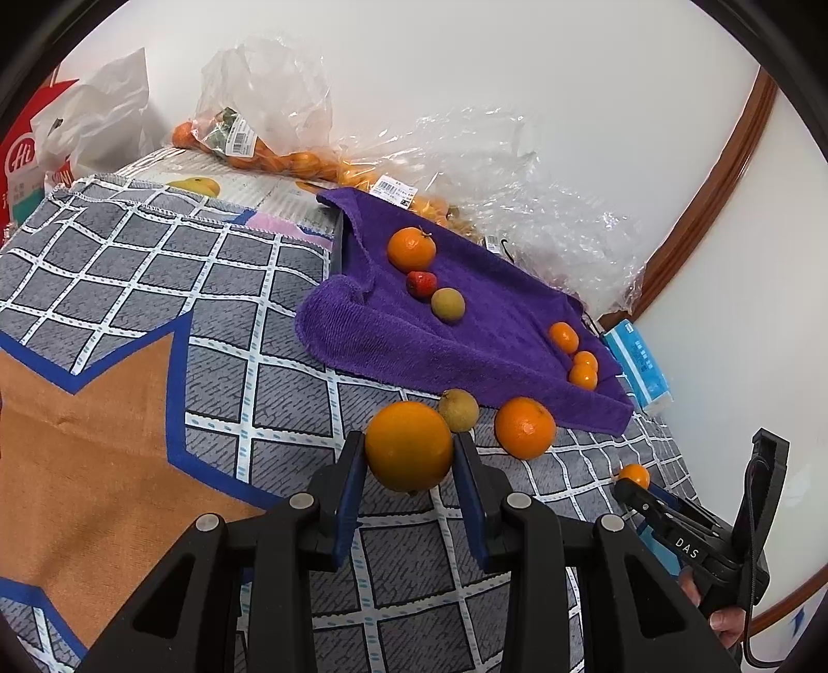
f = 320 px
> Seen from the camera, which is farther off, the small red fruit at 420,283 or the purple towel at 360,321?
The small red fruit.
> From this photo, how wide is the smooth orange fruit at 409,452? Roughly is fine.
About 3 centimetres.
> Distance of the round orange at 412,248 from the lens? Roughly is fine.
About 26 centimetres.
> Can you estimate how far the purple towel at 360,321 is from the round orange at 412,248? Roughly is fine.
About 13 centimetres.
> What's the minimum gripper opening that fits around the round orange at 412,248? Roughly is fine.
About 4 centimetres.
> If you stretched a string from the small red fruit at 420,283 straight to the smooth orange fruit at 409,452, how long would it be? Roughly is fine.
About 16 centimetres.
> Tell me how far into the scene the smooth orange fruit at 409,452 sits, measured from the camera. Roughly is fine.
About 10 centimetres.
